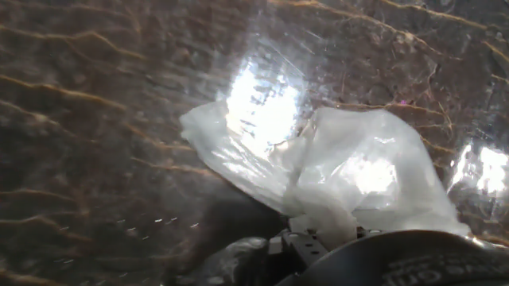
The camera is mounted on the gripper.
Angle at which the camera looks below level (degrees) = 88
